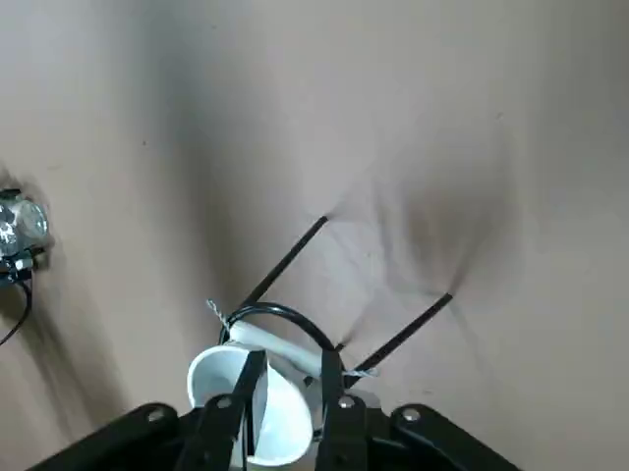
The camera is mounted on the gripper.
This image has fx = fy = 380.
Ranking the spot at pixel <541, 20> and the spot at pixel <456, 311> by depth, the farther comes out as the spot at pixel <456, 311>.
